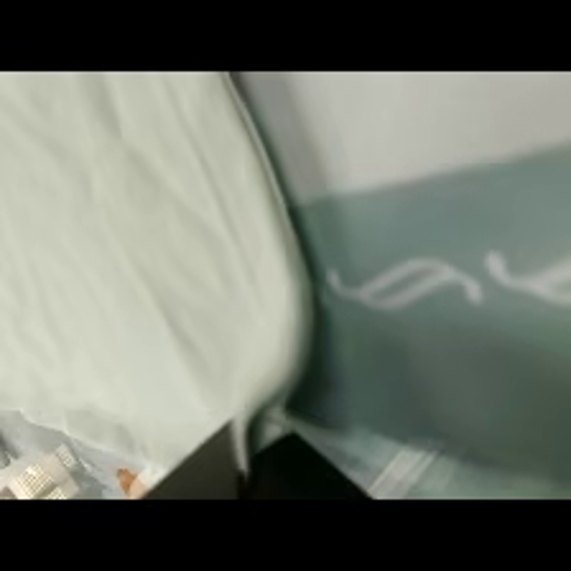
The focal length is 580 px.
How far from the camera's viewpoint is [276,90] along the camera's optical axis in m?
0.122

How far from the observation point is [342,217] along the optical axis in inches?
5.10

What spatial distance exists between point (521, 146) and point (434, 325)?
1.72 inches

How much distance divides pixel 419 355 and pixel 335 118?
57 millimetres

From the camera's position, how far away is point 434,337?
0.129 metres

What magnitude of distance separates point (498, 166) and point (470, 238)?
0.051 ft

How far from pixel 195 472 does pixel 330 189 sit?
7.5 centimetres

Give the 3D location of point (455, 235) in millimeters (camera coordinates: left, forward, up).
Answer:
(-40, 113, 16)

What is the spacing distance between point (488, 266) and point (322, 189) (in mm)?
39

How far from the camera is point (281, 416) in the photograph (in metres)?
0.186

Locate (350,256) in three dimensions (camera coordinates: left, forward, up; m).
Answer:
(-0.023, 0.134, 0.014)

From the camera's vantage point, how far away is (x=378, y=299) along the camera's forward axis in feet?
0.441

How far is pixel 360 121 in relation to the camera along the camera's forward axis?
0.112m

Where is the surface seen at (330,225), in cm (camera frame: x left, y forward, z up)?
(-1.9, 13.3, 2.1)

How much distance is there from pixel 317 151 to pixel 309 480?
0.076m

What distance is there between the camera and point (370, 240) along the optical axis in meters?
0.128

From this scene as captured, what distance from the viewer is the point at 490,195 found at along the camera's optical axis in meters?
0.104

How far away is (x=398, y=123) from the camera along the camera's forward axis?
0.352ft
